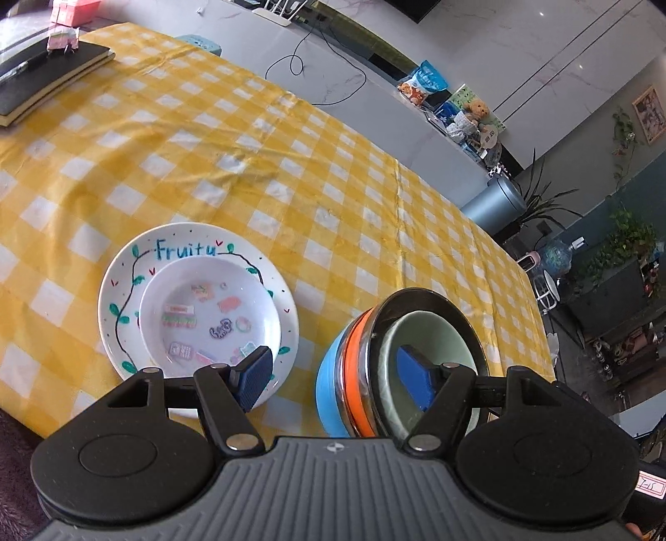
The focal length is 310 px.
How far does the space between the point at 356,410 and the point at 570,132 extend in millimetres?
2219

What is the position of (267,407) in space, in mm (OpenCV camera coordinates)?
(-47, 92, 205)

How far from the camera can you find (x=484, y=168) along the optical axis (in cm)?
161.4

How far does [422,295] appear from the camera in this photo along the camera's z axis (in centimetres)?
20.0

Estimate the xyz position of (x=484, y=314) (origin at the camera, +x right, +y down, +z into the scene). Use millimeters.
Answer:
(245, 60, 463)

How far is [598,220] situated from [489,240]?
2.169 metres

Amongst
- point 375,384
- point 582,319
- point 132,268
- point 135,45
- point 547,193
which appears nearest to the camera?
point 375,384

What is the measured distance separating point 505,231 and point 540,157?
22.82 inches

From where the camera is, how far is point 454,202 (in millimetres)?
1732

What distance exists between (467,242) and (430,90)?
129.8cm

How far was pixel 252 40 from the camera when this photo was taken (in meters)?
1.110

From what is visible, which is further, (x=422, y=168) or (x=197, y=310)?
(x=422, y=168)

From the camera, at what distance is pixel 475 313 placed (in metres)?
0.446

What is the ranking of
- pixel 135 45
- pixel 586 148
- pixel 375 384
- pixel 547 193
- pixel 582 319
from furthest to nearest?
pixel 582 319 > pixel 547 193 > pixel 586 148 > pixel 135 45 > pixel 375 384

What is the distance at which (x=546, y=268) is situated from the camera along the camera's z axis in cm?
200.7

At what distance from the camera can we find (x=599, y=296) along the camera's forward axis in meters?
2.152

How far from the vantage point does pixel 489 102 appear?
4.693ft

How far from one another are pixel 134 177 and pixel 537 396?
31.3 centimetres

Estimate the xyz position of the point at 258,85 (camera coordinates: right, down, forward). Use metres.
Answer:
(-0.124, -0.317, 0.432)

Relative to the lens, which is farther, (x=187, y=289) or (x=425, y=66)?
(x=425, y=66)

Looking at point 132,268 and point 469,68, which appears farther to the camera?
point 469,68

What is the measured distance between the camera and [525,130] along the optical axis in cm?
150.9

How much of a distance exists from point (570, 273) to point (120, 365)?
2972 mm
